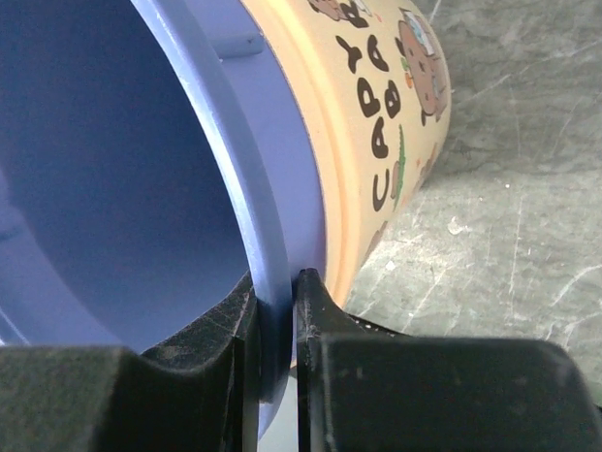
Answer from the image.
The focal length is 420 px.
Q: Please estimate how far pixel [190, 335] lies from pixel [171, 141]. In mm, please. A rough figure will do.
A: About 186mm
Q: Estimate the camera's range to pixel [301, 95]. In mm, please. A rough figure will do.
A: About 126mm
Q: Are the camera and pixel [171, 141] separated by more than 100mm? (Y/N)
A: Y
